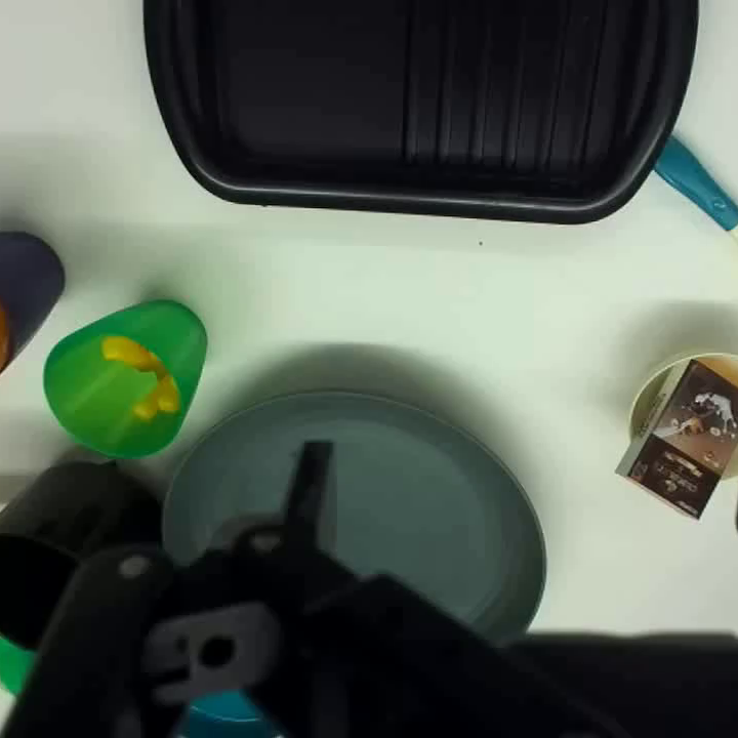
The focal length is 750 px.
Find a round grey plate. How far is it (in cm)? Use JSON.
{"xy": [434, 514], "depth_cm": 49.9}
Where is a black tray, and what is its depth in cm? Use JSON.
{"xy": [475, 109], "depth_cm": 38.2}
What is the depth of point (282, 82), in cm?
38.7
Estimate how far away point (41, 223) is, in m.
0.446
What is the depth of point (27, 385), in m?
0.501
